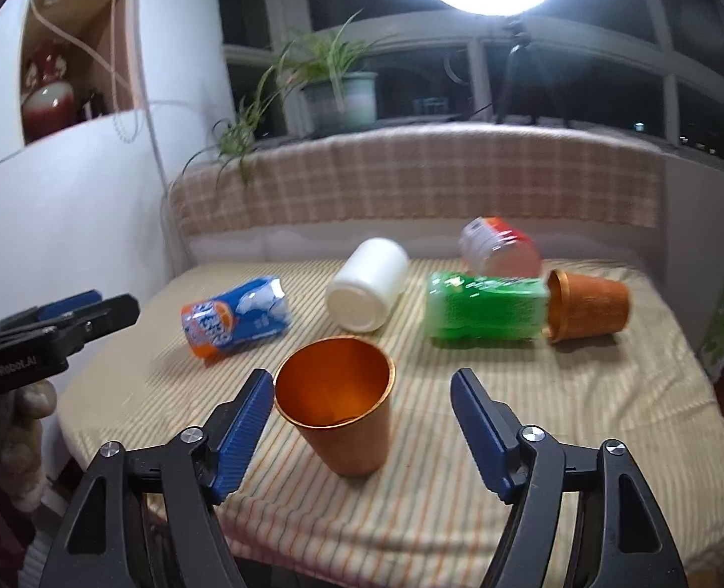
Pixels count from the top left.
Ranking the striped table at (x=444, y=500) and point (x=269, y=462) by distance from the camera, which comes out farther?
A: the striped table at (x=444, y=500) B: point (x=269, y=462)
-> B
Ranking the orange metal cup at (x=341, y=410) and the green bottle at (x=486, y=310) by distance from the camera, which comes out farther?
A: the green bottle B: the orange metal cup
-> A
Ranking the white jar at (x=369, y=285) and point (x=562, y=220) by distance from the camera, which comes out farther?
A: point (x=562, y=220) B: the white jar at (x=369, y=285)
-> A
